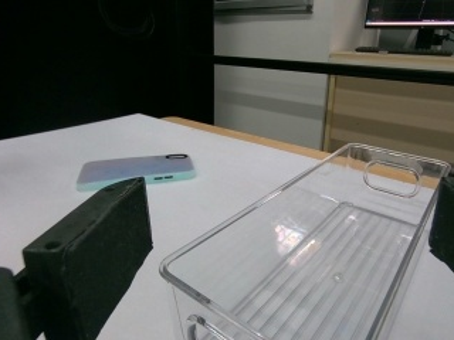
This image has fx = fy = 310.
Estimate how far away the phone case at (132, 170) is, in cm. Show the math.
Real size ≈ 14.2 cm
Opposite edges: (78, 177), (191, 164)
Apparent size = √((191 - 78)² + (177 - 164)²) = 114 px
Depth = focal length · real size / apparent size = 310 · 14.2 / 114 = 38.6 cm
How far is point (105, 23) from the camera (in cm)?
136.0
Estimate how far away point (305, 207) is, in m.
0.274
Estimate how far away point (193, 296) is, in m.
0.127
